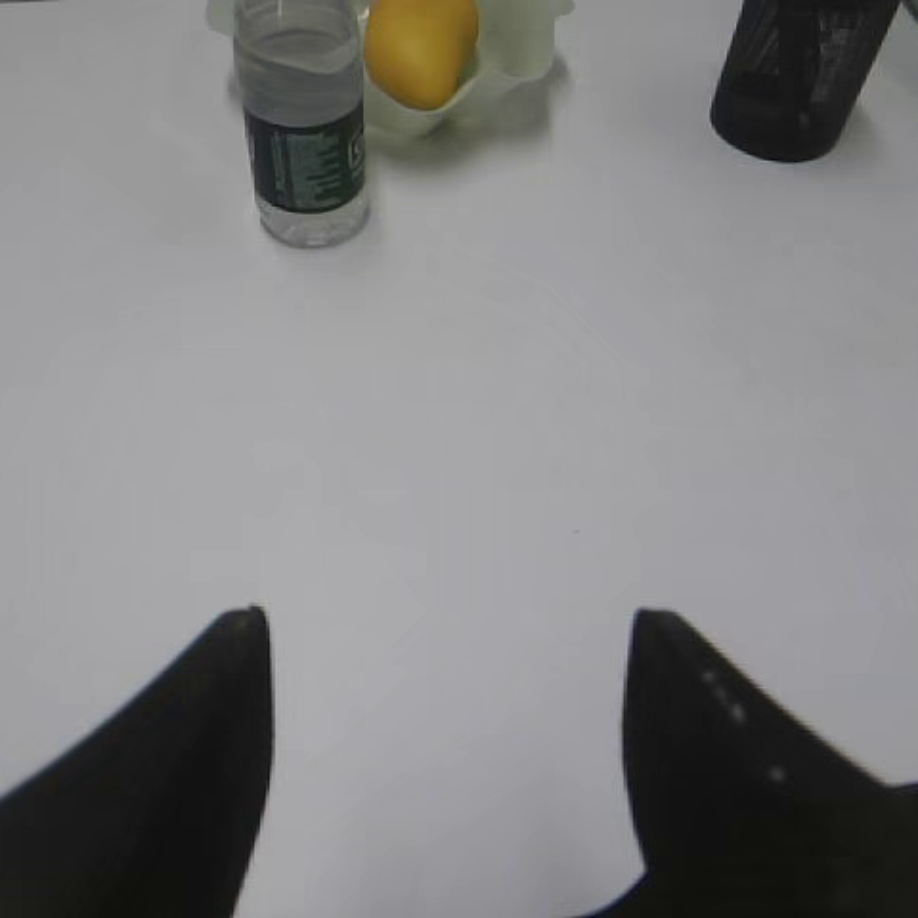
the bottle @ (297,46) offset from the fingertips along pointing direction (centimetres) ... 34
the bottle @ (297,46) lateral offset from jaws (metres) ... left by 0.06
